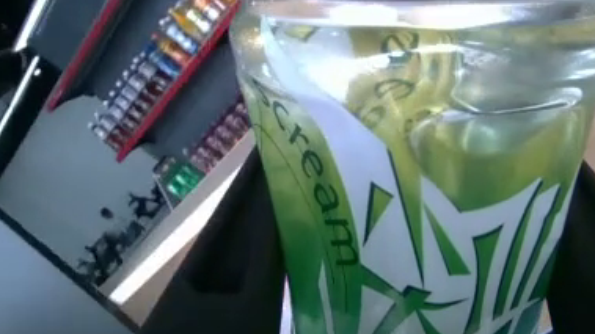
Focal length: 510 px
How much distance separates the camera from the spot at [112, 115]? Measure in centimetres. 216.1
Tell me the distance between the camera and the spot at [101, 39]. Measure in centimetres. 206.5
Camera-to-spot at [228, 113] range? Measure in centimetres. 210.4
